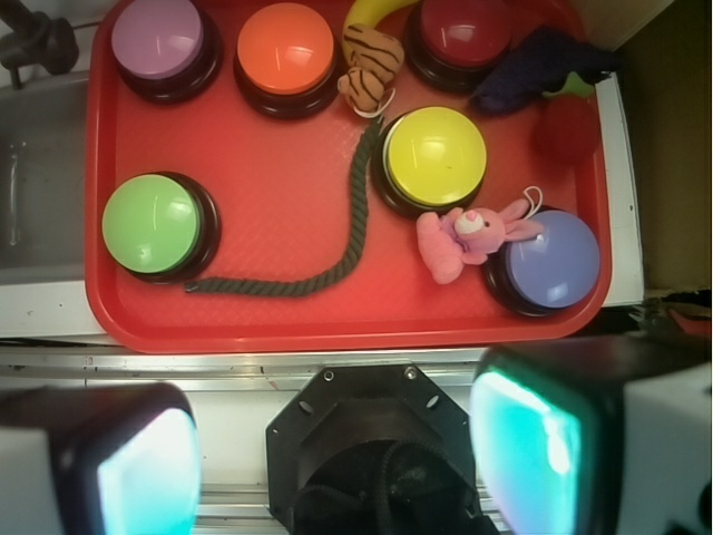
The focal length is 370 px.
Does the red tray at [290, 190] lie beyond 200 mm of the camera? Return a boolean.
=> True
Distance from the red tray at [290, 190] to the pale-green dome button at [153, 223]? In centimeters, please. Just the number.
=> 10.3
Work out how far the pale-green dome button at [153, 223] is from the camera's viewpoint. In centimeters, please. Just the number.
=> 25.3
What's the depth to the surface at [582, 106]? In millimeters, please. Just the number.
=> 280
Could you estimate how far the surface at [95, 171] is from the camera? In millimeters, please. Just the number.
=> 273
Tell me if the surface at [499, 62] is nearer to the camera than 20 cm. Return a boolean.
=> False
